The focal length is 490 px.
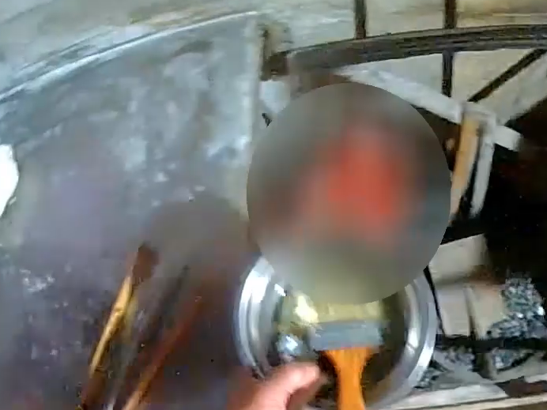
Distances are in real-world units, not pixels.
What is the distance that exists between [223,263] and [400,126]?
0.597m

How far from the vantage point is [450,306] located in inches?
42.29

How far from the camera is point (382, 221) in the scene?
1.068 m

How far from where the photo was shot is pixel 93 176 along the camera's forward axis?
2.454 feet

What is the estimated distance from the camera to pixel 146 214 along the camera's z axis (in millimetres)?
686

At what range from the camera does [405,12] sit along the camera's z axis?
0.767m

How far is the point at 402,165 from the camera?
1.067 m

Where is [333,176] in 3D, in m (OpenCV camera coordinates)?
(0.129, -0.064, 1.057)

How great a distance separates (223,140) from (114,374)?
1.155ft

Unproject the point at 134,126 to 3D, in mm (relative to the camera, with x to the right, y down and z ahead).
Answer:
(-223, -132, 755)

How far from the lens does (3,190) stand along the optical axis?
30.85 inches

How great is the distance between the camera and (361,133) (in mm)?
1065

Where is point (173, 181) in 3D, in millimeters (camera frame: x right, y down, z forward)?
(-142, -37, 689)

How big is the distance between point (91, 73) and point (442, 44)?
632 mm

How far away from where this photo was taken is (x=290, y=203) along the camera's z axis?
1061 millimetres

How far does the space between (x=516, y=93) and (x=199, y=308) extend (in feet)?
2.296

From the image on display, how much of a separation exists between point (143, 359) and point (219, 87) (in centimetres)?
40.7
